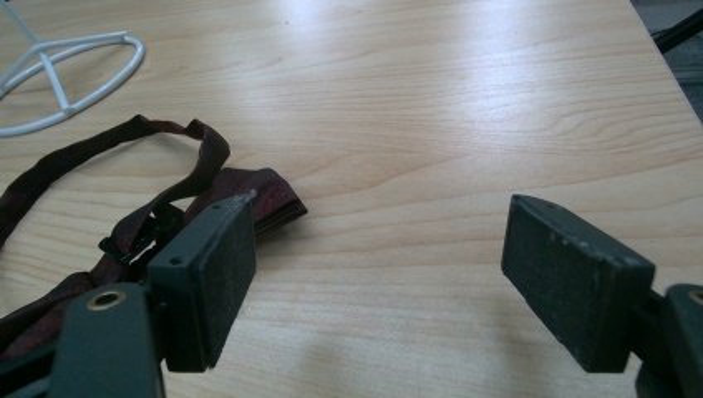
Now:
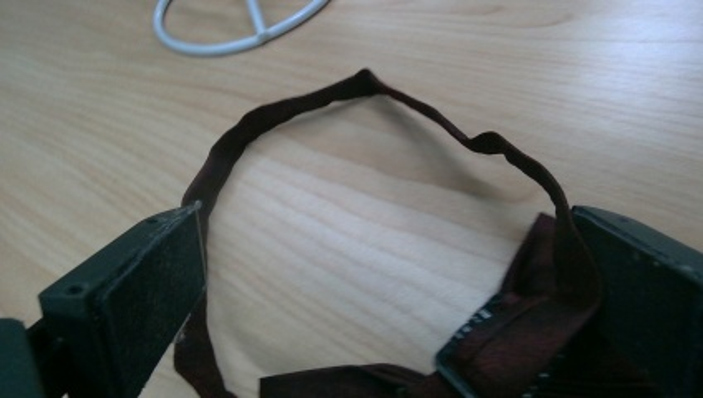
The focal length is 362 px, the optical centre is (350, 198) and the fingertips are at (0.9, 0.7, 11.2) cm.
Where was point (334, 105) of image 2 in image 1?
[122, 145]
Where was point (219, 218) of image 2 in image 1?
[12, 239]
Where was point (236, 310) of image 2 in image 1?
[11, 295]
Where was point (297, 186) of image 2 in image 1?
[79, 202]
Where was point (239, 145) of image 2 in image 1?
[39, 184]
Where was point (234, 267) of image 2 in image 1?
[17, 267]
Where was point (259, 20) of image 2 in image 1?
[63, 100]
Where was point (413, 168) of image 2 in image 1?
[171, 168]
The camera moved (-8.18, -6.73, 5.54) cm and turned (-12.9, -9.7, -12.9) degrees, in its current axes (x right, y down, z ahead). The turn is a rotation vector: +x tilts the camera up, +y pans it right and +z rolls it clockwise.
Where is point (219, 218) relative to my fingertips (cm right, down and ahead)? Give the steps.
In image 1: (12, 239)
Lens distortion: small
With the camera's turn undone = (12, 239) rotated by (12.9, 9.7, 12.9) degrees = (114, 95)
Parallax in y = 95 − 218 = -123 px
Pixels from centre = 95 − 198 = -103 px
Depth = (focal length × move down − pixels from centre × move ahead) ÷ parallax = (362 × (-6.73) − (-103) × 5.54) ÷ (-123) = (-2436.26 − (-570.62)) ÷ (-123) = -1865.64 ÷ (-123) = 15.2 cm
Right of the camera = (x − centre x) × depth ÷ focal length = (219 − 350) × 15.2 ÷ 362 = -5.5 cm
Down from the camera = (y − centre y) × depth ÷ focal length = (218 − 198) × 15.2 ÷ 362 = 0.8 cm
Offset = (right, down, depth) − fingertips = (-5.5, 0.8, 15.2) − (0.9, 0.7, 11.2) = (-6.4, 0.1, 4.0) cm
Would the fingertips close on that exact spot? no
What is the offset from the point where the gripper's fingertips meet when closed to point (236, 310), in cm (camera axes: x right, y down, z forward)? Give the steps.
In image 1: (11, 295)
Lens distortion: small
With the camera's turn undone = (11, 295) rotated by (12.9, 9.7, 12.9) degrees = (111, 145)
Parallax in y = 145 − 310 = -165 px
Pixels from centre = 145 − 198 = -53 px
Depth = (focal length × move down − pixels from centre × move ahead) ÷ parallax = (362 × (-6.73) − (-53) × 5.54) ÷ (-165) = (-2436.26 − (-293.62)) ÷ (-165) = -2142.64 ÷ (-165) = 13.0 cm
Right of the camera = (x − centre x) × depth ÷ focal length = (236 − 350) × 13.0 ÷ 362 = -4.1 cm
Down from the camera = (y − centre y) × depth ÷ focal length = (310 − 198) × 13.0 ÷ 362 = 4.0 cm
Offset = (right, down, depth) − fingertips = (-4.1, 4.0, 13.0) − (0.9, 0.7, 11.2) = (-5.0, 3.3, 1.8) cm
Would the fingertips close on that exact spot? no
